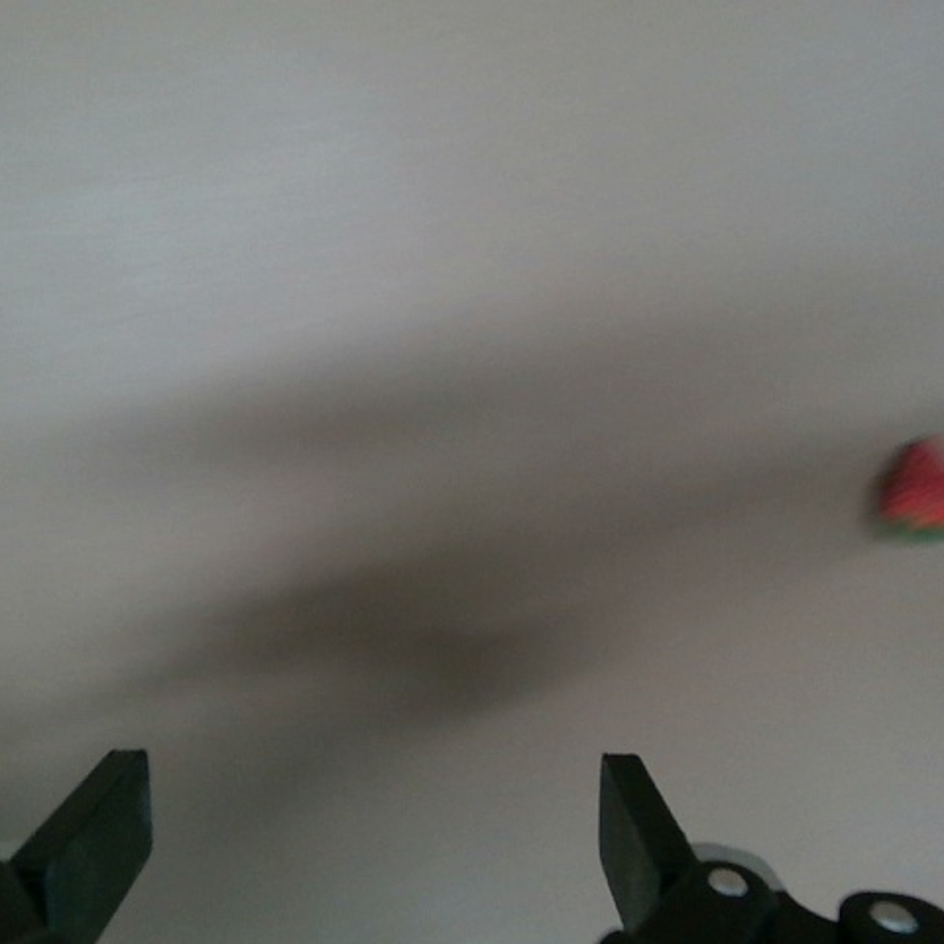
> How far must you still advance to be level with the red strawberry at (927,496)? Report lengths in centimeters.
13.2
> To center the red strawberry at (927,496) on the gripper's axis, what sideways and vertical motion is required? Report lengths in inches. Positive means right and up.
8.0, 1.8
